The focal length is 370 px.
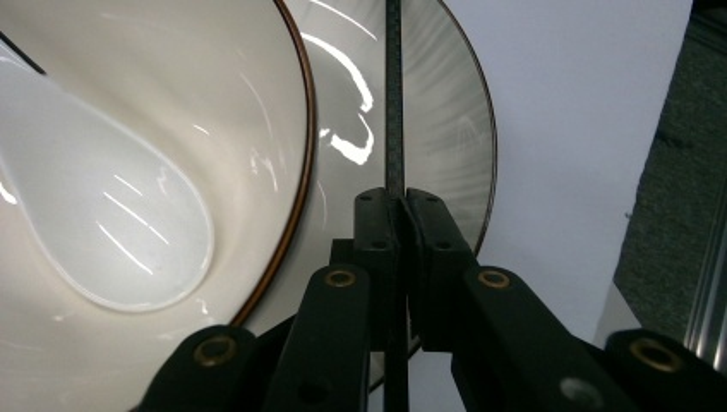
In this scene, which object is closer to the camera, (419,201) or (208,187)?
(419,201)

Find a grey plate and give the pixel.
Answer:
(450,129)

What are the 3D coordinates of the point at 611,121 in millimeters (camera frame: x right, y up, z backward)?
(104, 35, -155)

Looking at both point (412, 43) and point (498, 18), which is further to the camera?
point (498, 18)

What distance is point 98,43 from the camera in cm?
10.8

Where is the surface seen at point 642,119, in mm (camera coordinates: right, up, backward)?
(117, 36, -156)

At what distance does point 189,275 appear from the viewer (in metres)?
0.113

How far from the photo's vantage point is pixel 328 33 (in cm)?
14.3

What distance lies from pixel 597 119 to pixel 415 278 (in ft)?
0.404

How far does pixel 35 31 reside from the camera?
99mm

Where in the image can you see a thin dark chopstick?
(393, 103)

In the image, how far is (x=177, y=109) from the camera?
0.400ft

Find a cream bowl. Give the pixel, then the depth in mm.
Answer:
(172, 95), 121 mm

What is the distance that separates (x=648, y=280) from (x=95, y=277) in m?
1.002

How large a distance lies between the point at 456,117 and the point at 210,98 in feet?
0.272

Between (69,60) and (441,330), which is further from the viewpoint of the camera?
(69,60)

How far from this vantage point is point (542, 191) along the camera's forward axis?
14.7 cm

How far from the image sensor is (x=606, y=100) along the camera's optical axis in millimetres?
157

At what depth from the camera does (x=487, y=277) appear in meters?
0.073

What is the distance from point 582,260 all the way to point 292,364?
130 mm

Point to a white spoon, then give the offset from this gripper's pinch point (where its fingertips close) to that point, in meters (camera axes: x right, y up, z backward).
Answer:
(110, 232), offset (-0.080, -0.001, 0.007)
